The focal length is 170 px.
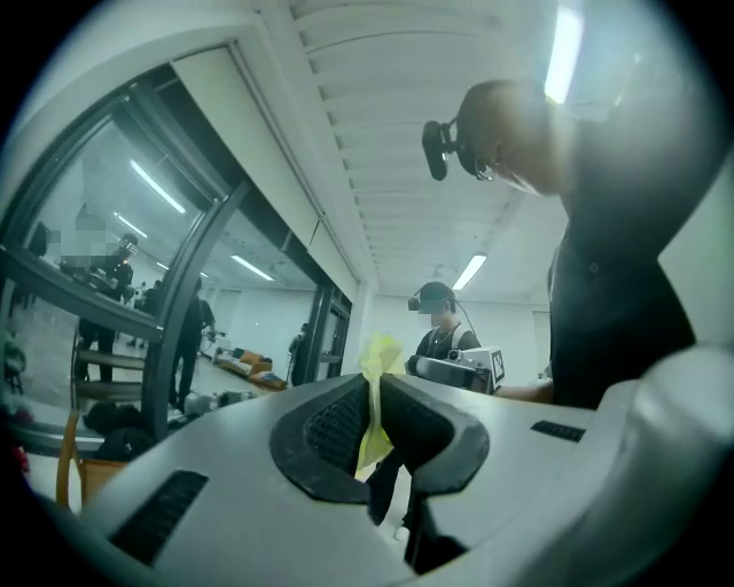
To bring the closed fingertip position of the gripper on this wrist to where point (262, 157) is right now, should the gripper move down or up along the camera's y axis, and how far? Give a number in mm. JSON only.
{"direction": "up", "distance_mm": 972}

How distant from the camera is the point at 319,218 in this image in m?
1.794

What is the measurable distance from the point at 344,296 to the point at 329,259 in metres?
0.895

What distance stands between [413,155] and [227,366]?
5.450m

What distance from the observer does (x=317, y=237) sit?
5.908 ft

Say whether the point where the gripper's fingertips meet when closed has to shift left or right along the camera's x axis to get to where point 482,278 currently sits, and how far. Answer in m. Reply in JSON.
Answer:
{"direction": "right", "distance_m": 2.203}

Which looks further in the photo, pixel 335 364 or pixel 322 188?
pixel 335 364

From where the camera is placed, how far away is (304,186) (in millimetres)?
1409

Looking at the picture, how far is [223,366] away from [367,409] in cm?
527.4

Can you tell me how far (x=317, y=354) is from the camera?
210.2 centimetres

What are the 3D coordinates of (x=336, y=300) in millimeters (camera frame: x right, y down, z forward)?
(-522, 147, 2623)

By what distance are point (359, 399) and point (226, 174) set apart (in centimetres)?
133.5

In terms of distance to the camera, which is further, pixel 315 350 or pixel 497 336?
pixel 497 336

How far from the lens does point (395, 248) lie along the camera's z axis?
2786 mm

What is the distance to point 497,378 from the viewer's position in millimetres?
234

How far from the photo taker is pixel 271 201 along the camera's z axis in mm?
1077

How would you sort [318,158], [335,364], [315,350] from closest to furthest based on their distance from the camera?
[318,158] → [315,350] → [335,364]

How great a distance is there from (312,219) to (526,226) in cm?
269.3

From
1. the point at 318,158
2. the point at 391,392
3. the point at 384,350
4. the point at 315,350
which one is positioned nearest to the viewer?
the point at 391,392

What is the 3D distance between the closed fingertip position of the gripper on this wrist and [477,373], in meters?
0.219

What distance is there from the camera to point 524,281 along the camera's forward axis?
2896mm

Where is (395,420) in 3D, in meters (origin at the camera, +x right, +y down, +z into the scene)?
(0.014, 0.072, 0.083)

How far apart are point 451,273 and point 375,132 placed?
270.8cm

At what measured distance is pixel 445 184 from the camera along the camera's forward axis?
159.7cm

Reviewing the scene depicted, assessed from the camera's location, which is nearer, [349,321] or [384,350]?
[384,350]

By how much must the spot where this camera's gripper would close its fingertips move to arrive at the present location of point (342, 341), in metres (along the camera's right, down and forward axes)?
(-0.512, 0.835, 2.888)

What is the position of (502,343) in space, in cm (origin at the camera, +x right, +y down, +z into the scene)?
(300.4, 118.5, 329.5)
